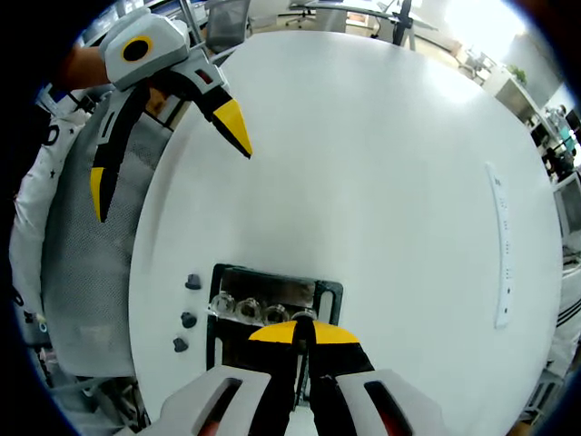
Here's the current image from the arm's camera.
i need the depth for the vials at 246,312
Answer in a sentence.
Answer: In camera coordinates, the vials at 246,312 has a depth of 5.5 inches.
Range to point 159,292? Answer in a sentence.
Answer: In this image, the depth of point 159,292 is roughly 7.7 inches.
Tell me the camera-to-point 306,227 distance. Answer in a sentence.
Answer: The depth of point 306,227 is 8.1 inches.
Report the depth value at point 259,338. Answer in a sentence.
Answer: From the viewpoint of this photo, point 259,338 is 3.2 inches away.
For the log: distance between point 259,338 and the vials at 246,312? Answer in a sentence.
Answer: The Euclidean distance from point 259,338 to the vials at 246,312 measures 2.5 inches.
